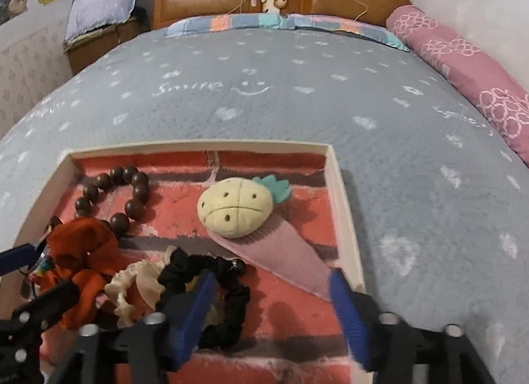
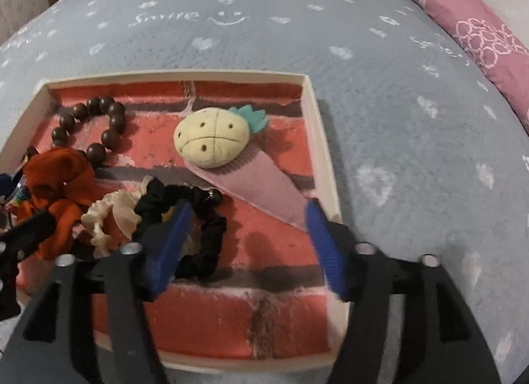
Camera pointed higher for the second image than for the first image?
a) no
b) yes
a) no
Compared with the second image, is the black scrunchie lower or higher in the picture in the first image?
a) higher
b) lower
b) lower
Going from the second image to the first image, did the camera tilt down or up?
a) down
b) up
b) up
